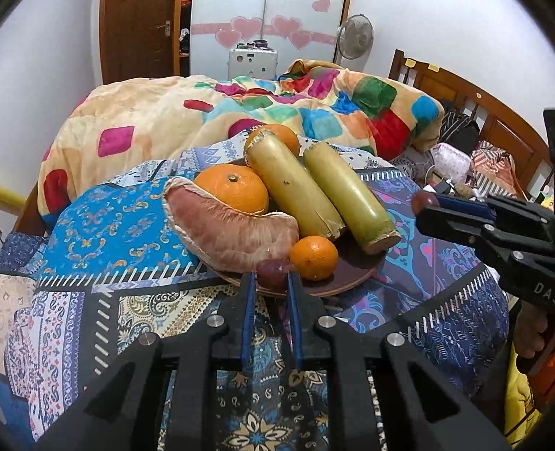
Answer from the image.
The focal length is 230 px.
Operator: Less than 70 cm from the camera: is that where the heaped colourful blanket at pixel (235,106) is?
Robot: yes
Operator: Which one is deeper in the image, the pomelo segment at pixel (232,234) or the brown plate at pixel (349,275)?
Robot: the brown plate
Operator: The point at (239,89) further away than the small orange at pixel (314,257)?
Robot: yes
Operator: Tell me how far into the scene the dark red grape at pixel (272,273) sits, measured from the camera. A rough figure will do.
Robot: 13 cm
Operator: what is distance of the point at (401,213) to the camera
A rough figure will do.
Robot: 25 cm
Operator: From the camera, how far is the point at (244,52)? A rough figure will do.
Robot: 126 cm
